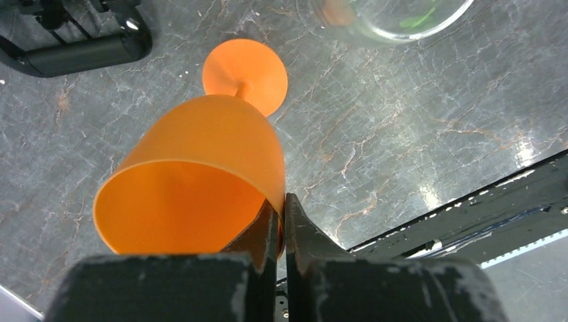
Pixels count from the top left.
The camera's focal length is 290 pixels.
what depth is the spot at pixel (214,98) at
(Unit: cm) ~15.2 centimeters
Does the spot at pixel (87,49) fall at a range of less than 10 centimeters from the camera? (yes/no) no
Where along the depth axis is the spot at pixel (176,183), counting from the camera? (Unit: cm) ~17.0 centimeters
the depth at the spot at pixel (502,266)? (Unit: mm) ~408 millimeters
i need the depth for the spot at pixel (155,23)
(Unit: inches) ~10.6 inches
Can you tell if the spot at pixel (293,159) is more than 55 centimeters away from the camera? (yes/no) no
